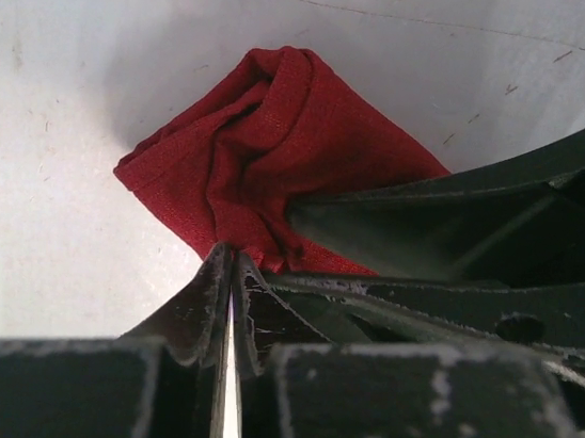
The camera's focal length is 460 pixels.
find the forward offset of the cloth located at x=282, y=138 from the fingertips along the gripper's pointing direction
Something like 2.3 cm.
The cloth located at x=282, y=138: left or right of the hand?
My answer: right.
